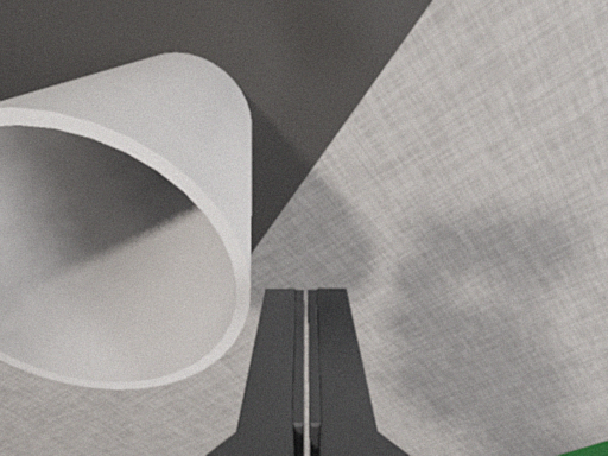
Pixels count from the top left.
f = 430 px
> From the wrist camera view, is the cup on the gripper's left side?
Yes.
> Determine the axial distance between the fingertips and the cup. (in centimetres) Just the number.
6.3
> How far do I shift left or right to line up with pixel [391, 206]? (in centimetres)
right 3.9
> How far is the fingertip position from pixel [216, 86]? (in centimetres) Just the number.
8.7
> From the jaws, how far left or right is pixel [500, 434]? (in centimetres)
right 13.5
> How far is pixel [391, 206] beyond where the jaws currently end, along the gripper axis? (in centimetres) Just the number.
10.5
